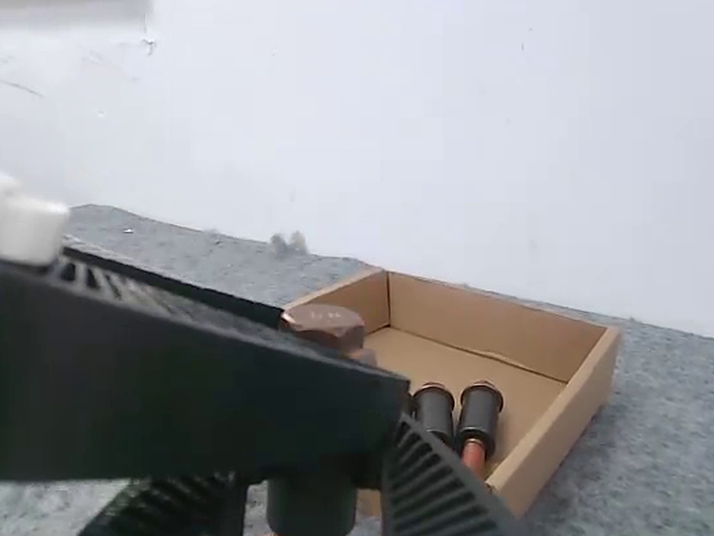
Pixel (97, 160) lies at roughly 25 in from the camera.
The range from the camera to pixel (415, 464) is 4 in.
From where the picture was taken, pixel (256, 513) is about 9 in away.
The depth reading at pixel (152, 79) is 22 in.
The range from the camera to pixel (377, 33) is 17 in.
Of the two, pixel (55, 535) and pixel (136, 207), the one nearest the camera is pixel (55, 535).
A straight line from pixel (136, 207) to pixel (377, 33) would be 13 in long.
